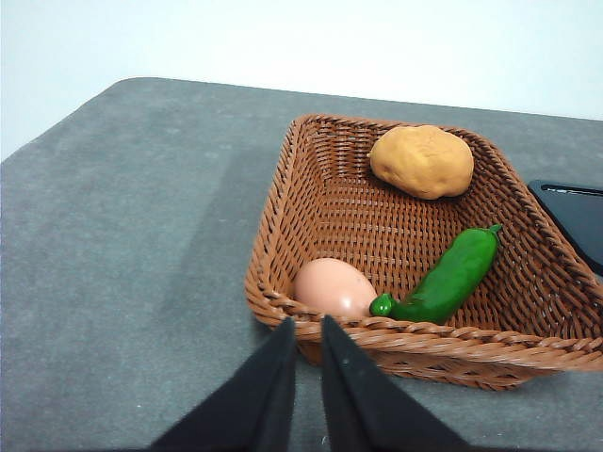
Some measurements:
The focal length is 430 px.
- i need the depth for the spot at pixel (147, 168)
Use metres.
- about 0.436 m
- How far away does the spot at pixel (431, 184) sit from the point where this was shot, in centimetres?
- about 38.4 cm
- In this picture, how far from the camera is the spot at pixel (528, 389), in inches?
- about 10.0 in
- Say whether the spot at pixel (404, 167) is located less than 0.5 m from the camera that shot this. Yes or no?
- yes
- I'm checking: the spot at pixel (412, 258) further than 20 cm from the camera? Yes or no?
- yes
